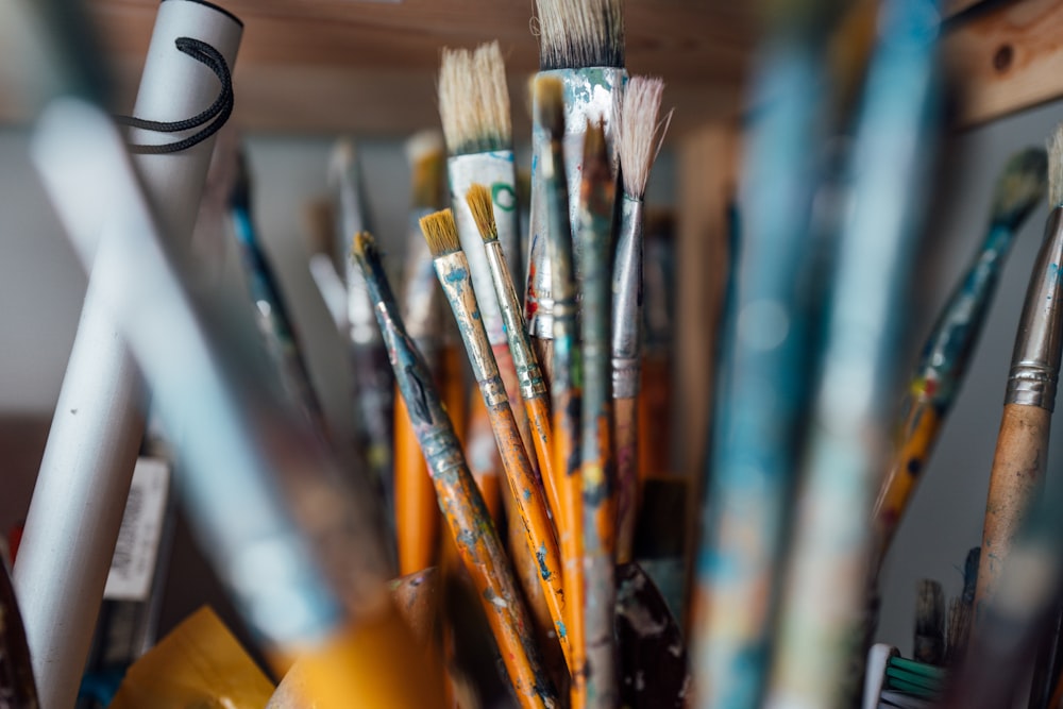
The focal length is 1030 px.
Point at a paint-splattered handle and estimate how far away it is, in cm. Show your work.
Location: (1010, 491)
Edge pixels: (976, 634), (1033, 406)
Span in the image = √((1033 - 976)² + (634 - 406)²) = 235 px
True span ≈ 8.2 cm
Distance from the camera = focal length · true span / span in the image = 1030 · 8.2 / 235 = 35.9 cm
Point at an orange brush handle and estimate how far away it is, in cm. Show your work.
Location: (414, 500)
Edge pixels: (399, 395), (420, 570)
Span in the image = √((420 - 399)² + (570 - 395)²) = 176 px
True span ≈ 7.6 cm
Distance from the camera = focal length · true span / span in the image = 1030 · 7.6 / 176 = 44.5 cm
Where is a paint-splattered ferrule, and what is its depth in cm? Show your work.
Location: (578, 110)
Edge pixels: (576, 273), (597, 67)
Span in the image = √((597 - 576)² + (273 - 67)²) = 207 px
True span ≈ 7.5 cm
Distance from the camera = focal length · true span / span in the image = 1030 · 7.5 / 207 = 37.3 cm
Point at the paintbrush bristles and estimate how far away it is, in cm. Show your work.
Location: (641, 132)
Edge pixels: (634, 198), (646, 77)
Span in the image = √((646 - 634)² + (198 - 77)²) = 122 px
True span ≈ 4.2 cm
Distance from the camera = focal length · true span / span in the image = 1030 · 4.2 / 122 = 35.5 cm
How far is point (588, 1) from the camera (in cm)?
36.5
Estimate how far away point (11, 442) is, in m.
0.47
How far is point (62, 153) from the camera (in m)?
0.35
